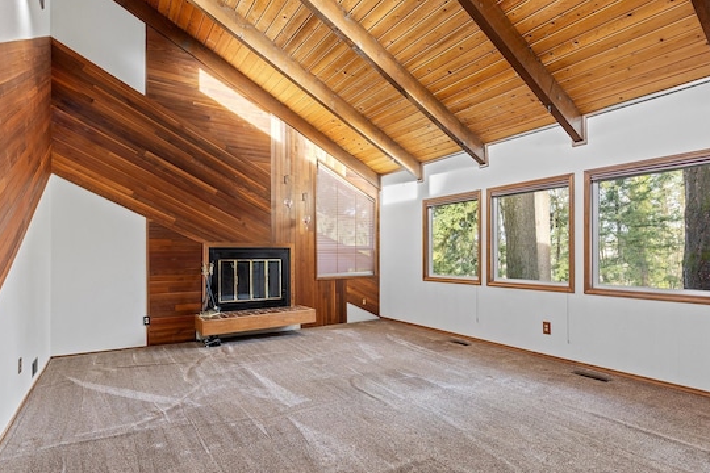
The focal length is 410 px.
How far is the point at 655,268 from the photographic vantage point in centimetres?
355

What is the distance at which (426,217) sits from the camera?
235 inches

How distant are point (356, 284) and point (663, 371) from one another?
13.4ft

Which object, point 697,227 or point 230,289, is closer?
point 697,227

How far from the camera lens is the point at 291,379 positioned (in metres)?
3.59

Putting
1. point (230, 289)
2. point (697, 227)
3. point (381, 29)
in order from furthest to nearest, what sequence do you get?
point (230, 289) > point (381, 29) > point (697, 227)

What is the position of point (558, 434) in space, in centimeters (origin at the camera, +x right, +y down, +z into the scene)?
(125, 122, 246)

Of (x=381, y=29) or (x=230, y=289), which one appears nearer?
(x=381, y=29)

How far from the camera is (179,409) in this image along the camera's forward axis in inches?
115

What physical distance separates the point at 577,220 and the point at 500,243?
1.05 metres

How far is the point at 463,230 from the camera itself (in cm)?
549

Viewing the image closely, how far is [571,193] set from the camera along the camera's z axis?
4098 mm

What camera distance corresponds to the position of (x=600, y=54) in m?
3.34

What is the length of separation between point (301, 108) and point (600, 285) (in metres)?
4.28

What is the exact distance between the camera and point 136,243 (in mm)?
4877

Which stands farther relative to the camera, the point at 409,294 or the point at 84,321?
the point at 409,294

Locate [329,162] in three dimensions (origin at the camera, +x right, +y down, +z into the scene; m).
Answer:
(-0.39, -1.13, 6.28)

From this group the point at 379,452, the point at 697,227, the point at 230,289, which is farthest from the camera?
the point at 230,289

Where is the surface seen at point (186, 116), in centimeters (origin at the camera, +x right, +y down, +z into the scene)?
(-212, -150, 521)

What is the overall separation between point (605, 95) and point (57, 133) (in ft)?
18.1

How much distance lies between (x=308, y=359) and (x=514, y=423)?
2.25 m

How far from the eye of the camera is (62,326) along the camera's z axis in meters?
4.45

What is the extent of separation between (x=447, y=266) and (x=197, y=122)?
3830 millimetres
